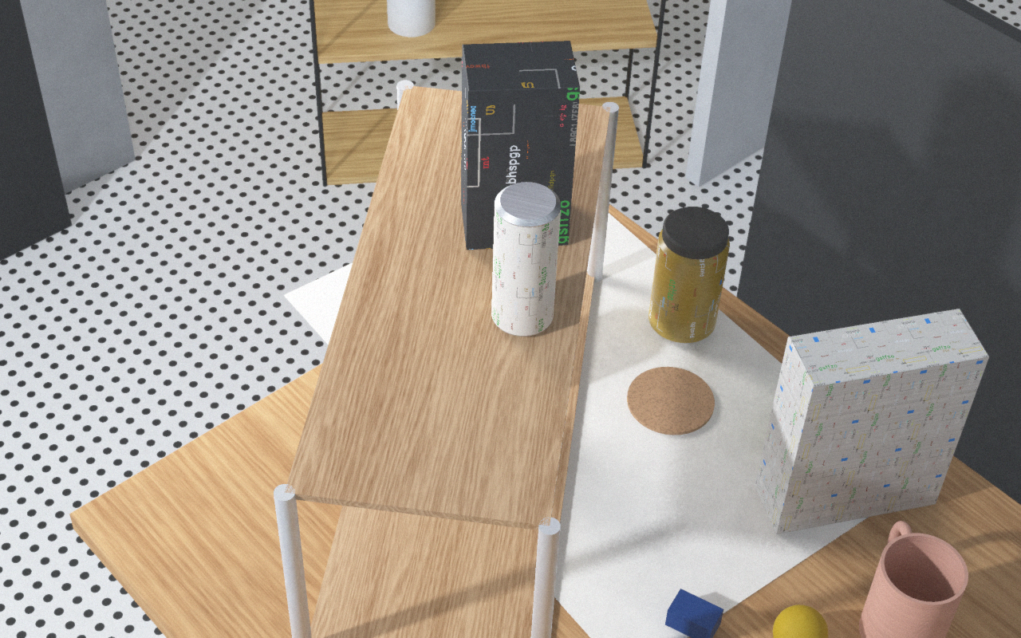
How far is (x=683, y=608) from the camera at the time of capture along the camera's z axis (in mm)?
1401

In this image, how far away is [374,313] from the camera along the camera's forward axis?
4.428ft

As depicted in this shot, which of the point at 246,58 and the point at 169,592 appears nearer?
the point at 169,592

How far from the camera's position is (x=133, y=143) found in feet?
10.704

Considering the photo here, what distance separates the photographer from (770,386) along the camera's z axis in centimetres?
162.1

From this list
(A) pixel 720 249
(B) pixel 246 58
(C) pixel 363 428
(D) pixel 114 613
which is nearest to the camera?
(C) pixel 363 428

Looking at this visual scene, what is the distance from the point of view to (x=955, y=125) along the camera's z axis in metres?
1.787

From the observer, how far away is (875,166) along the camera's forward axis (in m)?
1.914

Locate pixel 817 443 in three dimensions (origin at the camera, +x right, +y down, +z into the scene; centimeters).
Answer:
(27.4, 11.1, 140.0)

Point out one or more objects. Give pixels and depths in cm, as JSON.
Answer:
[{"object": "block", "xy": [693, 616], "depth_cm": 139.5}, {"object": "can", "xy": [525, 258], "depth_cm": 126.5}]

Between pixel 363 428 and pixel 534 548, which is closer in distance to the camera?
pixel 363 428

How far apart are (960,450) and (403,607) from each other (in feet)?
3.054

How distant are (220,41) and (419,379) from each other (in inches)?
94.06

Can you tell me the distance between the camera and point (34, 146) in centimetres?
290.5

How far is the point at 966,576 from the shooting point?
1344mm

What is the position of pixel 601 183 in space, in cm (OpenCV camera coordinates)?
(9.4, -13.9, 161.9)

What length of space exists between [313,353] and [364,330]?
5.085 ft

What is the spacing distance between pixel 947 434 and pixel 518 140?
48.3 cm
